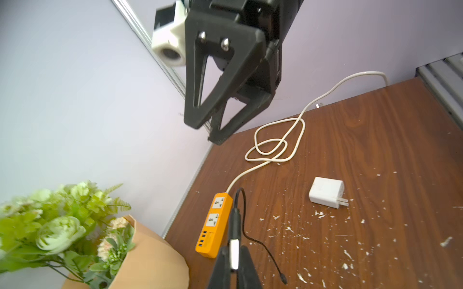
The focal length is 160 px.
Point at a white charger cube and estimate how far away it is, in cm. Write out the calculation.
Pixel: (327, 190)
Edge pixels: (327, 205), (331, 179)
Size in pixels = sqrt((331 - 327)^2 + (205 - 179)^2) = 26 px
Actual size: about 5.2 cm
Distance = focal length * actual size / size in pixels = 160 * 5.2 / 26 = 32.0 cm
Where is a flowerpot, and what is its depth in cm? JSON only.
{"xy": [153, 267], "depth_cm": 30.0}
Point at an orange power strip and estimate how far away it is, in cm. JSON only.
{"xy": [209, 241], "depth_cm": 38.9}
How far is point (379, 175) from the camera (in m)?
0.316
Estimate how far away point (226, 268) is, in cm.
7.4
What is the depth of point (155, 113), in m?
0.601
